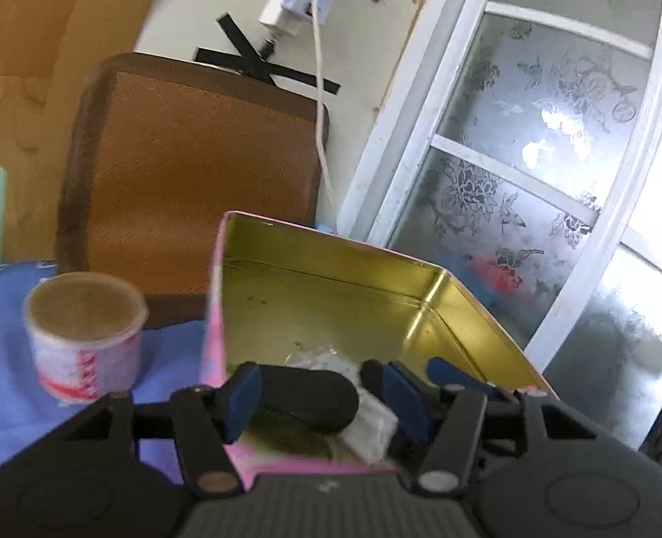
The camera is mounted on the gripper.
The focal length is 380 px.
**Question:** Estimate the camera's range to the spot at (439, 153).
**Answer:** 23.5 inches

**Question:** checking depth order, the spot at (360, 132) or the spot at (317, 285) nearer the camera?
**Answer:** the spot at (317, 285)

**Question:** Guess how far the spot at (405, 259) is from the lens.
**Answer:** 19.1 inches

